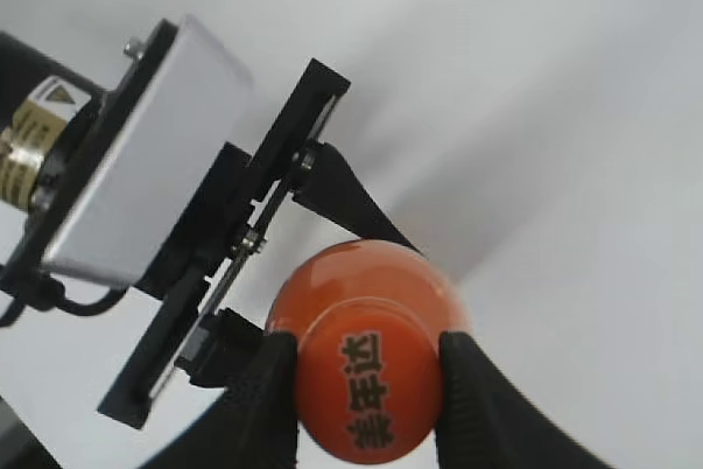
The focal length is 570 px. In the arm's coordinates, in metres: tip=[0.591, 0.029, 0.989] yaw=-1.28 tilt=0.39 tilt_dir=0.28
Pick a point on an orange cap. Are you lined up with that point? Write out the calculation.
Orange cap: at (370, 398)
Spot straight below the gripper: (370, 378)
Offset right in the image: about -0.001 m
Offset up in the image: about 0.000 m
Image right, in the arm's axes = (cos(yaw), sin(yaw)) = (cos(-1.28), sin(-1.28)) = (0.287, -0.958)
Image up, in the arm's axes = (-sin(yaw), cos(yaw)) = (0.958, 0.287)
Move = offset right * image right + offset up * image up = -0.001 * (0.287, -0.958) + 0.000 * (0.958, 0.287) = (0.000, 0.001) m
New position = tip + move = (0.591, 0.029) + (0.000, 0.001) = (0.591, 0.030) m
Distance to move = sqrt(0.000^2 + 0.001^2) = 0.001 m
Lined up (within 0.02 m)? 0.001 < 0.02, so yes
